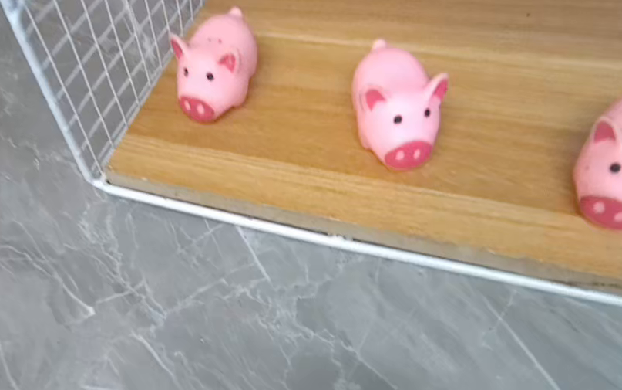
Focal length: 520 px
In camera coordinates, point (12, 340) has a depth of 0.184 metres.
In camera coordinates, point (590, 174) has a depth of 0.187 metres.
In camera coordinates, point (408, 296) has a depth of 0.193 metres.
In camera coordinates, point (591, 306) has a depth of 0.190 metres.
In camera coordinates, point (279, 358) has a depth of 0.179 metres.
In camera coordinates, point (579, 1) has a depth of 0.274 metres.
